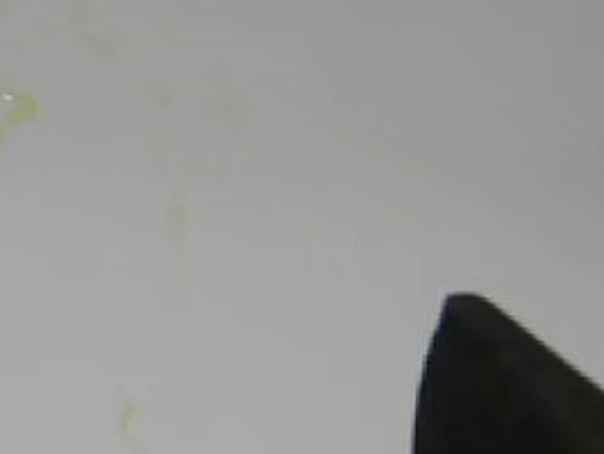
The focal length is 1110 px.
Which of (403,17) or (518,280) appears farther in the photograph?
(403,17)

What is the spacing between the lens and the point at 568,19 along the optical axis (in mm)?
475

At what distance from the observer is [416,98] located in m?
0.433

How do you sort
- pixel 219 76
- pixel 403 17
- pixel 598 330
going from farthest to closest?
pixel 403 17, pixel 219 76, pixel 598 330

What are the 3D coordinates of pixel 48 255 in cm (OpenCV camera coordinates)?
(-8.3, 1.0, 36.1)

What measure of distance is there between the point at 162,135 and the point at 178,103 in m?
0.017

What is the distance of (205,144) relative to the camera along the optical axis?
401 millimetres

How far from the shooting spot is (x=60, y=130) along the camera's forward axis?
0.392m

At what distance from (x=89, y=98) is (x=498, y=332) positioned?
309 millimetres

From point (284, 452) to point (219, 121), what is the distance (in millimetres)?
129

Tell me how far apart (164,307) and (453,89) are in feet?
0.499

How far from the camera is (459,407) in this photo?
11.4 centimetres

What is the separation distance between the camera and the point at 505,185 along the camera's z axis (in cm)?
41.6

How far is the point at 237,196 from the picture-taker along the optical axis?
0.390 meters

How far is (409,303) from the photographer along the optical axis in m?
0.379

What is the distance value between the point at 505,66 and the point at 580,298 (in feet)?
0.346

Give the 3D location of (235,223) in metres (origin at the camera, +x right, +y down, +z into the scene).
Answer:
(-0.023, -0.001, 0.383)

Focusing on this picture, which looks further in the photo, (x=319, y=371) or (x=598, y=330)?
(x=598, y=330)

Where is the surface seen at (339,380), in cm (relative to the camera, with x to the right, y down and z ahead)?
(1.1, 4.8, 35.8)

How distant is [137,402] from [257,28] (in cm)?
17.0

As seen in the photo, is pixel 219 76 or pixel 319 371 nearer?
pixel 319 371

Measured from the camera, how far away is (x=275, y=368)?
1.165 ft

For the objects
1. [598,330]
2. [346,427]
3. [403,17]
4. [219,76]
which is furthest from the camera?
[403,17]
